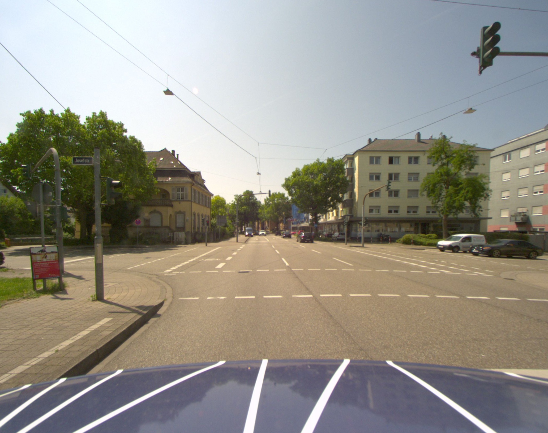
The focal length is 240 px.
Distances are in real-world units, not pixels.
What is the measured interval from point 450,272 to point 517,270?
4.97 m

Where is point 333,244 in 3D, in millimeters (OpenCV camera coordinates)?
(7171, 3512, 29630)

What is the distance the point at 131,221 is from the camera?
27506 mm

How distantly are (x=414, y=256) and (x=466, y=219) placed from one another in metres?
33.3

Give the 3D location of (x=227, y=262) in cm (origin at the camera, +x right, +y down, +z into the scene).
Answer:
(-264, 262, 1333)

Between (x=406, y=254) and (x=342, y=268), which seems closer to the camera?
(x=342, y=268)

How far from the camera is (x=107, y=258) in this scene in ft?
53.7

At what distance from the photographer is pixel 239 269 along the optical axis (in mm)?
11064

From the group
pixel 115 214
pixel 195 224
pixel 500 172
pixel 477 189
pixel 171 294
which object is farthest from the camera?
pixel 500 172

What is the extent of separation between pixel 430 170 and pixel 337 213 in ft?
62.9

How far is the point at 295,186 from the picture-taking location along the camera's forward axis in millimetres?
43099

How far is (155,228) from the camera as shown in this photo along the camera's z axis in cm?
3372

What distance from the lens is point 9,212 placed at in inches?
1624

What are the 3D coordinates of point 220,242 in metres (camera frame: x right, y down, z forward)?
(-7.36, 3.62, 32.18)

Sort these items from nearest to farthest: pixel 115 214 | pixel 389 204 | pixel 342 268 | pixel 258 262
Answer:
pixel 342 268, pixel 258 262, pixel 115 214, pixel 389 204

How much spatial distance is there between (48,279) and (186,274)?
14.6 feet

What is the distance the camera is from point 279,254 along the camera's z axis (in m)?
16.9

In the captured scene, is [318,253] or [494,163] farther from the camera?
[494,163]

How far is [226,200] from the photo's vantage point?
68.6 m

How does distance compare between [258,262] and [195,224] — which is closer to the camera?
[258,262]

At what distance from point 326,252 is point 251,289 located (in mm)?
13041

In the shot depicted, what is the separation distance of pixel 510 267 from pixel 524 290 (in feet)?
28.6

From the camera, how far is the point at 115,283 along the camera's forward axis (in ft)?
27.3
